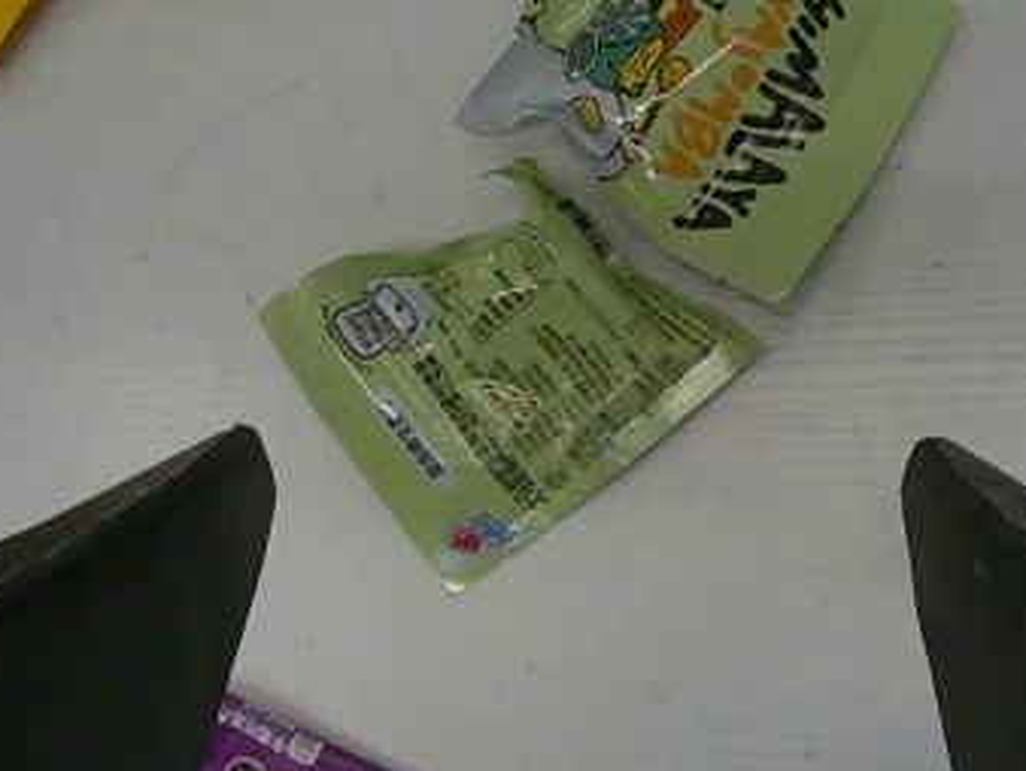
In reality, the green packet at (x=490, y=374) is 8 cm wide.
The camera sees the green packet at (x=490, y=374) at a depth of 30 cm.
